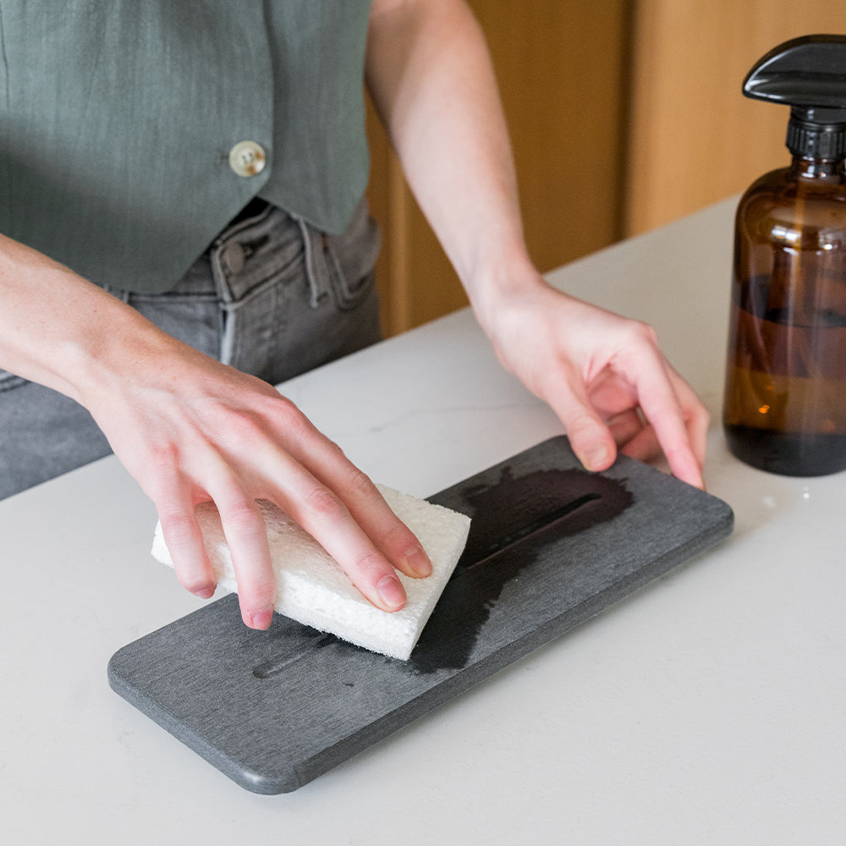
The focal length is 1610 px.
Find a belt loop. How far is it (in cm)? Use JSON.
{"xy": [315, 263], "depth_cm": 84.7}
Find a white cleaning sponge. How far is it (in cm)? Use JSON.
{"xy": [332, 584], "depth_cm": 59.8}
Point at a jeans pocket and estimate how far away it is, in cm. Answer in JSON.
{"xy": [353, 259], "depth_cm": 88.6}
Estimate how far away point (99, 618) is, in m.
0.64
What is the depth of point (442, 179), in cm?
84.4
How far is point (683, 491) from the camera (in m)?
0.69
